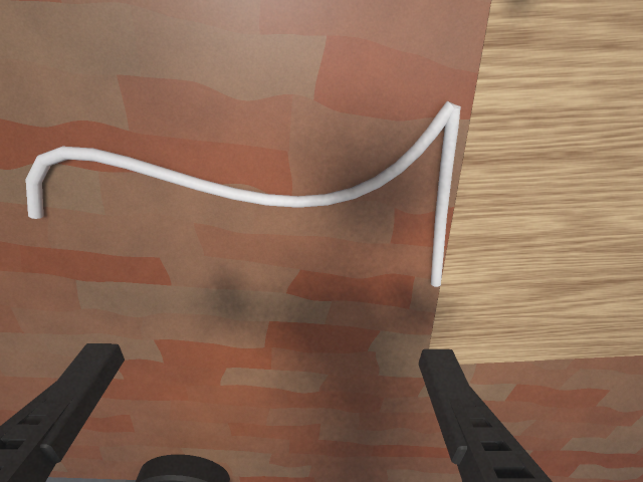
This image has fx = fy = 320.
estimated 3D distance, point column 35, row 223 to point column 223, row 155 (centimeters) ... 12
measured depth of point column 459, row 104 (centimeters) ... 15
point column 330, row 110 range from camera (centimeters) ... 15
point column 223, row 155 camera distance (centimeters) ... 16
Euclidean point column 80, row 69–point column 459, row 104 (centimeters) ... 18
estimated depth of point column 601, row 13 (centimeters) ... 13
